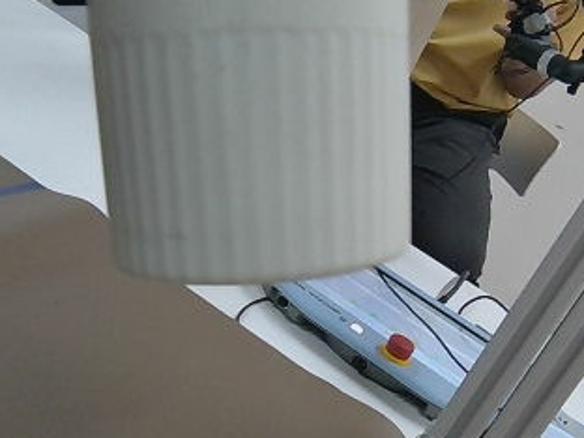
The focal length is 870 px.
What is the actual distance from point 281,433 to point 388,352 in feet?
1.118

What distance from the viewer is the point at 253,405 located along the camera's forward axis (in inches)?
22.60

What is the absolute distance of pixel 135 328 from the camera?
0.595 meters

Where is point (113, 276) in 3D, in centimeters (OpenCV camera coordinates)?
(-13.0, 4.2, 64.3)

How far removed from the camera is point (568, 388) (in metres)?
0.534

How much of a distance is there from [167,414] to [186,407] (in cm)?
1.7

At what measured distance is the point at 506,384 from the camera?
54.8 centimetres

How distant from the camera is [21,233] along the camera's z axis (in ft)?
2.094

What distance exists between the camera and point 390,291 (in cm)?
104.0

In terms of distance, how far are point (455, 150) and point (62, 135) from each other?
756mm

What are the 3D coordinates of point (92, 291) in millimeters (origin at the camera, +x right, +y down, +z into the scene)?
(-138, 51, 612)

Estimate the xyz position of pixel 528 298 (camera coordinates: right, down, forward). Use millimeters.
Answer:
(149, 50, 535)

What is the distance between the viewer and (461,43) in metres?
1.606

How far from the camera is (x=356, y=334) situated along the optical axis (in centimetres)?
89.6

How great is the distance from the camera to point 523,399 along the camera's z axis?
54.5 cm
